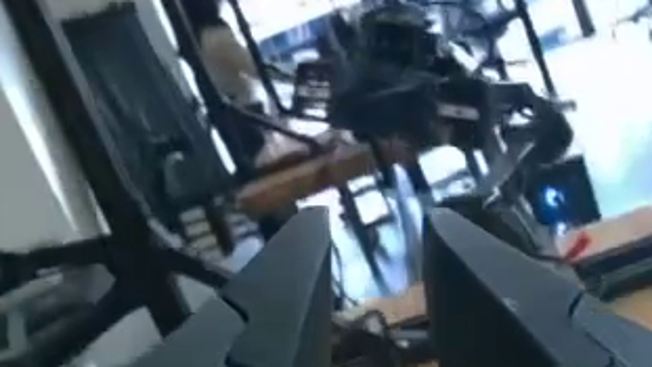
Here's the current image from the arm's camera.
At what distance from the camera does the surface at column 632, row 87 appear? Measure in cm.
Maybe 344.7 cm.
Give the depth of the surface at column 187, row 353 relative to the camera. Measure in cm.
6.4 cm or so.
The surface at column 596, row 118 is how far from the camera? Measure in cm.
Its depth is about 328.2 cm.
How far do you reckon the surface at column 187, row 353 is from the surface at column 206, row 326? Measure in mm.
Straight line: 6 mm.
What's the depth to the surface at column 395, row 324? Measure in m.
The camera is 0.845 m from the surface at column 395, row 324.
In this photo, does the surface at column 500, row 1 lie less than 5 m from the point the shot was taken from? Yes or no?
Yes
